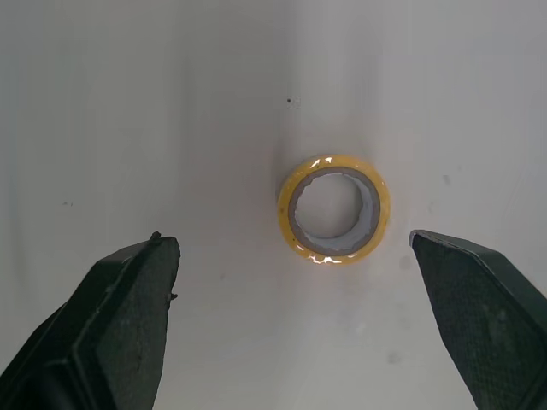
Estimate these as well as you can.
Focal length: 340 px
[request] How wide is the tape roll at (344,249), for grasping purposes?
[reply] 4.4 cm.
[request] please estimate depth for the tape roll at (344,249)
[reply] 13.6 cm.
